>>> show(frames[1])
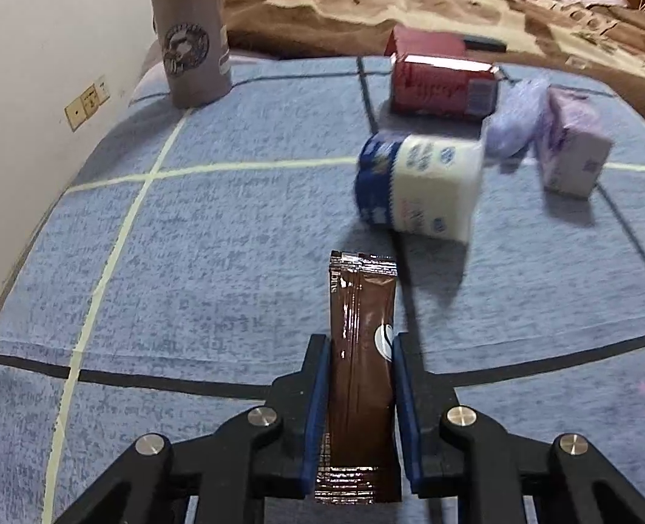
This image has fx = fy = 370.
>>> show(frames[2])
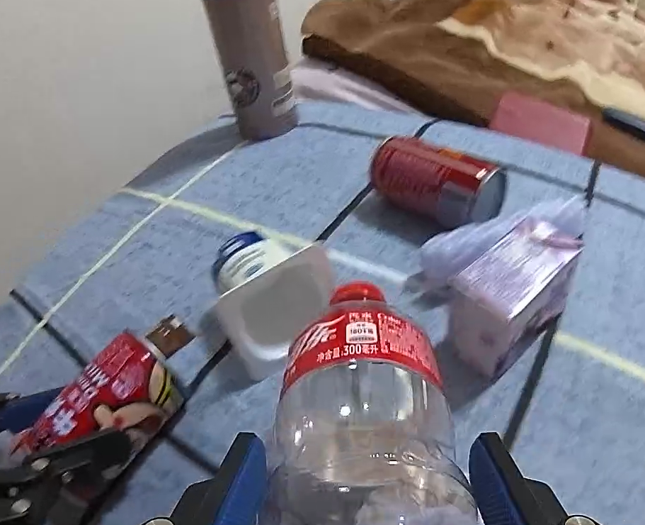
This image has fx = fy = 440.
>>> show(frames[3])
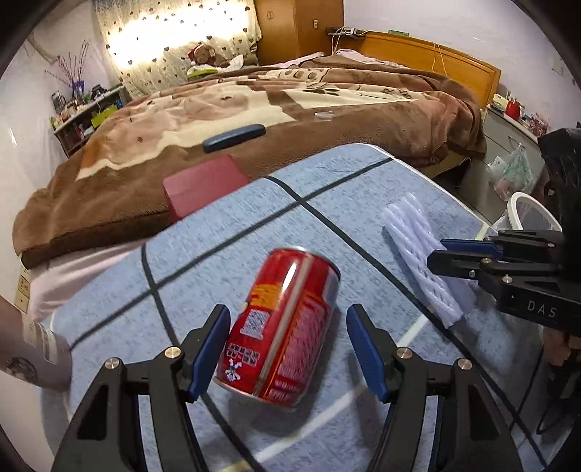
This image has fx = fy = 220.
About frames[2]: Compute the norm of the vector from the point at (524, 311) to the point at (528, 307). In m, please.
0.004 m.

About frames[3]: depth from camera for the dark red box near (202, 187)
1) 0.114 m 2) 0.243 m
2

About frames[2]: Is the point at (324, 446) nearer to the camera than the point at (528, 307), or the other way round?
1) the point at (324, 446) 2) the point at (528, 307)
1

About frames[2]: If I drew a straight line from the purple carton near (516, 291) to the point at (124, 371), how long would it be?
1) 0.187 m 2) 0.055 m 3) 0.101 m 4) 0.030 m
1

